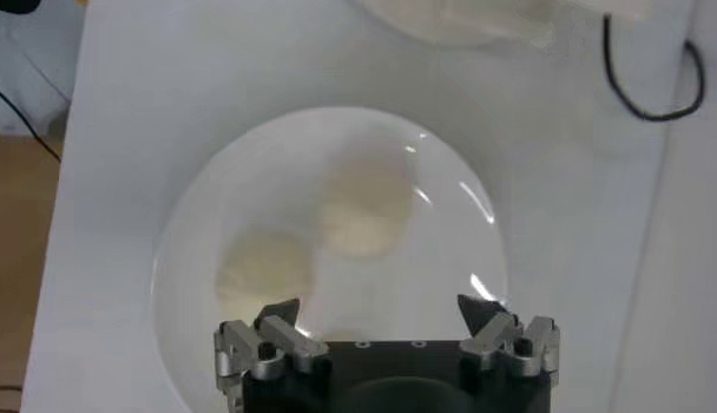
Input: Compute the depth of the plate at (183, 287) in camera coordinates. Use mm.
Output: 315 millimetres.
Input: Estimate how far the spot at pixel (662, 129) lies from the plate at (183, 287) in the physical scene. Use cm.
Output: 54.4 centimetres.
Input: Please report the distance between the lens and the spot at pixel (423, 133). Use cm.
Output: 35.0 centimetres.
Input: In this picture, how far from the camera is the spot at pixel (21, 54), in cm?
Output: 70.9 centimetres.
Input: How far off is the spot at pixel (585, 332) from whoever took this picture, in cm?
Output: 44.3 centimetres.
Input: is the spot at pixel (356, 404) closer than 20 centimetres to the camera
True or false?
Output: True.
